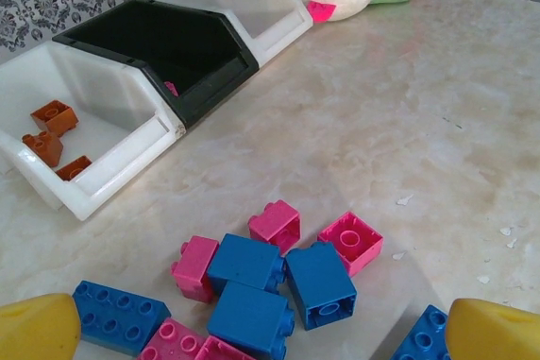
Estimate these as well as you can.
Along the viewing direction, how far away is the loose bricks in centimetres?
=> 21.6
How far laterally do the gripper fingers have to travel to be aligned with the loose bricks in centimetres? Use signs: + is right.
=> -0.3
